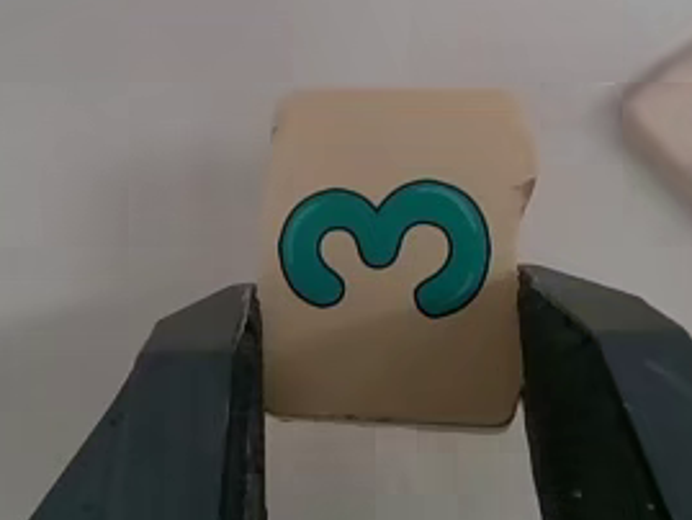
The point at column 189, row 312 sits 3.7in from the camera.
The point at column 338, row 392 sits 3.9in from the camera.
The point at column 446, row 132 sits 4.0in from the camera.
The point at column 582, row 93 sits 5.5in from the camera.
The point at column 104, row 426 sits 2.9in from the camera.
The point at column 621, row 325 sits 3.2in from the camera.
